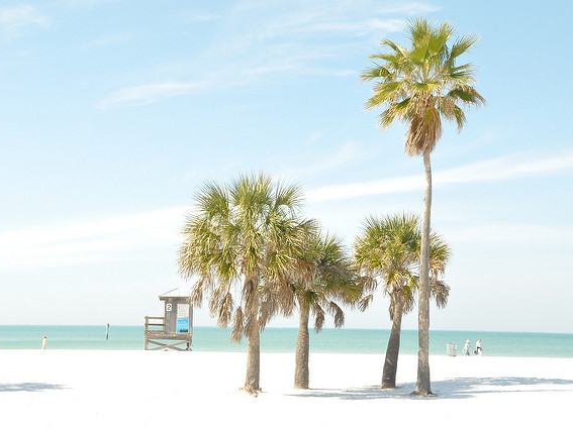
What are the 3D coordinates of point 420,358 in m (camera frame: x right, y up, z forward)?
(4.03, -4.33, 19.31)

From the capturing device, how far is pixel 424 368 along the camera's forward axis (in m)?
18.9

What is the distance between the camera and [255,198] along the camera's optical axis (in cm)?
1814

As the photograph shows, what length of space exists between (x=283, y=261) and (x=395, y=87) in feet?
21.3

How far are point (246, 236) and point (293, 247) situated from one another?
1358mm

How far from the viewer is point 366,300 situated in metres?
21.7

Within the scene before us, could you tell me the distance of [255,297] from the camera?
18284mm

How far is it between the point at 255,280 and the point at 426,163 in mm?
6417

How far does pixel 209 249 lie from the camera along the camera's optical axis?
1807 cm

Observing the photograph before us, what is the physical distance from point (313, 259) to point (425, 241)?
3.38 metres

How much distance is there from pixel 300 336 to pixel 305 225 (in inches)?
163

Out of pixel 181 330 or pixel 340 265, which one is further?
pixel 181 330

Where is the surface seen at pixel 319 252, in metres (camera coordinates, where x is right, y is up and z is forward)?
(1.04, -1.20, 20.09)

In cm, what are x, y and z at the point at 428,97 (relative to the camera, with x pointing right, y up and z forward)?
(428, 352, 1935)

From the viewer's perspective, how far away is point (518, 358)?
35742mm

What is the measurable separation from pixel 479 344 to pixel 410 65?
28.8m

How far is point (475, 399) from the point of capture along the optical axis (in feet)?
57.3

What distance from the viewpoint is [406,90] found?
19.6 m

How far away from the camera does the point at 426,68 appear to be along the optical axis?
761 inches

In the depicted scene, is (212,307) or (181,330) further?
(181,330)

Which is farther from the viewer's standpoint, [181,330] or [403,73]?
[181,330]
